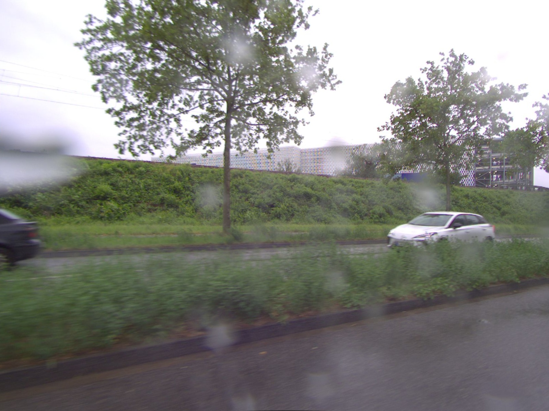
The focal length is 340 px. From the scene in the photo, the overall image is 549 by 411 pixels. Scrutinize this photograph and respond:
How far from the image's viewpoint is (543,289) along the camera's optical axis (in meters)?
6.86

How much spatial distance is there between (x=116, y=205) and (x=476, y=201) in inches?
1765

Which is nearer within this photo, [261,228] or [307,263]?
[307,263]

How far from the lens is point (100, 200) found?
25.2 metres

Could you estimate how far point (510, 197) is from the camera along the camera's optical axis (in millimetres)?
52759

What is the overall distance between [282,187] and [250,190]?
3555 millimetres

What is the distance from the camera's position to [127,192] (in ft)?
86.4

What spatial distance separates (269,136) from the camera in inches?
617

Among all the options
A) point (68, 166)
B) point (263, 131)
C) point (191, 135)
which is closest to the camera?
point (191, 135)

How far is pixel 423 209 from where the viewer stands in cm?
4010

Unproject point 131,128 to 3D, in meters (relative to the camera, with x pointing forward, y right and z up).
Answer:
(12.98, -5.35, 2.80)

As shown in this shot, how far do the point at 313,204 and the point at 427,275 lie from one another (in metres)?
26.1

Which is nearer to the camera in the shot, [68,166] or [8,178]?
[8,178]

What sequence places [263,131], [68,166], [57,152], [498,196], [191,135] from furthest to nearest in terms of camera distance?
[498,196], [57,152], [68,166], [263,131], [191,135]

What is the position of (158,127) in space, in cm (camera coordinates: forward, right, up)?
(1451, -488, 319)

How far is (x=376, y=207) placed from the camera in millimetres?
34770

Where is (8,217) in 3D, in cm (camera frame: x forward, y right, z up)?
(835, -637, -28)

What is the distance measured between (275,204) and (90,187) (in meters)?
14.7

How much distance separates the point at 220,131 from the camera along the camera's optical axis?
16.7 m

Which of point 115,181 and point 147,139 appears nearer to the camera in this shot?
point 147,139

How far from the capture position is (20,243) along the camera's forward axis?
7.46m

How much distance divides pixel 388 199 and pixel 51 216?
3612cm

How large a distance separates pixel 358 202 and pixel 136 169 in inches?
835
